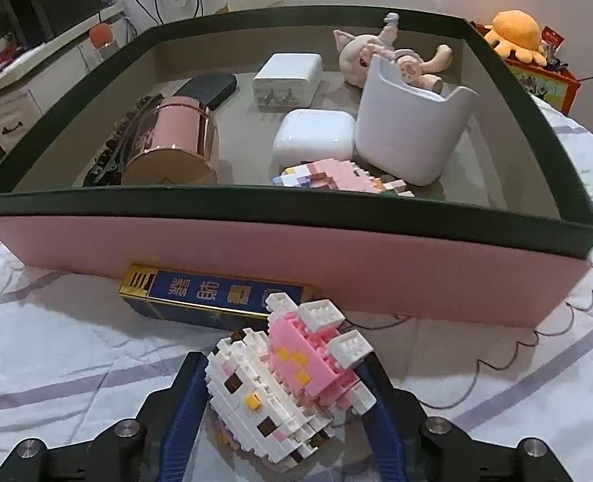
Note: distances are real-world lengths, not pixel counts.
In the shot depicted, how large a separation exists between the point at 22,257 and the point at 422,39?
0.328 m

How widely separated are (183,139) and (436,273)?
118mm

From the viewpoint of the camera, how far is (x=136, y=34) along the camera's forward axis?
1.039 meters

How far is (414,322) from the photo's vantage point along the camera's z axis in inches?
5.05

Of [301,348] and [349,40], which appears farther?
[349,40]

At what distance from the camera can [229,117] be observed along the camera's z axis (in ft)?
0.758

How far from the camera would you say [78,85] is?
200 mm

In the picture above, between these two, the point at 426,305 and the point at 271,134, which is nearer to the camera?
the point at 426,305

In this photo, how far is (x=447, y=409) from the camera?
0.105 m

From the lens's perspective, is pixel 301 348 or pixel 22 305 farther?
pixel 22 305

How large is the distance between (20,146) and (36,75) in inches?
34.23

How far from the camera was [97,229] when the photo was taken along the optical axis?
12.4cm

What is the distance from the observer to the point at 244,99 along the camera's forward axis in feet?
0.808

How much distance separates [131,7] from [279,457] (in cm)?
139.6

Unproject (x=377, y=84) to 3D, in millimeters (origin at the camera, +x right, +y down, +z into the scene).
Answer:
(38, -74, 148)

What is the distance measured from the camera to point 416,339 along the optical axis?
124 millimetres

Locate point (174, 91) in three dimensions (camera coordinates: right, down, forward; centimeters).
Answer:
(-10.5, -13.4, 27.5)

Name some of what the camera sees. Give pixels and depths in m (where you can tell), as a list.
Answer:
- pink box (286, 249): 0.113 m
- doll (365, 51)
- pink metal tin (179, 147): 0.142 m
- white cup (405, 130): 0.147 m
- white charger (289, 79): 0.215 m
- black case (207, 90): 0.242 m
